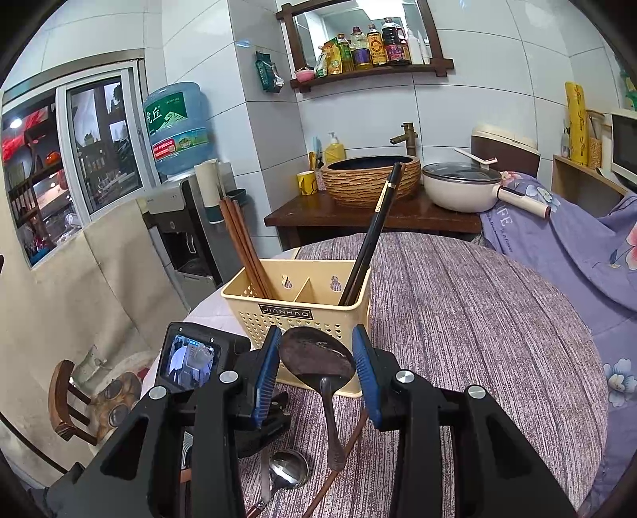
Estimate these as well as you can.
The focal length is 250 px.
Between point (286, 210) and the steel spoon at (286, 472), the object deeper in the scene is point (286, 210).
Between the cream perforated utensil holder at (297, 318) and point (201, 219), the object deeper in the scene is point (201, 219).
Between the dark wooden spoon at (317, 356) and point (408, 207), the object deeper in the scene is point (408, 207).
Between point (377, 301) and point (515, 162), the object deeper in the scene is point (515, 162).
